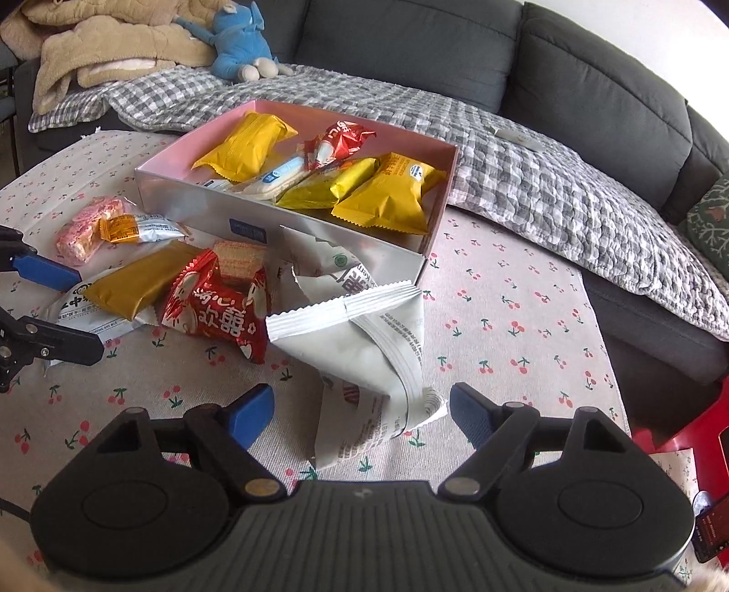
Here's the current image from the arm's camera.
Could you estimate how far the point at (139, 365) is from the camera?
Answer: 15.7 cm.
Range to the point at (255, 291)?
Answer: 17.1 cm.
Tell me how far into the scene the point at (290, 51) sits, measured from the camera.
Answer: 71.9 cm.
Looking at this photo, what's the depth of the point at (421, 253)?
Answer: 21.7 cm.
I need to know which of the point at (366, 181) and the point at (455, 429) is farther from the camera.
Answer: The point at (366, 181).
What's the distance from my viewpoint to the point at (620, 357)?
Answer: 43.3 cm.
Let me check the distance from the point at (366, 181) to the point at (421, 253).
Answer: 9.7 cm.
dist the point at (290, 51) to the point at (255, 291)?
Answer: 90.1 cm.
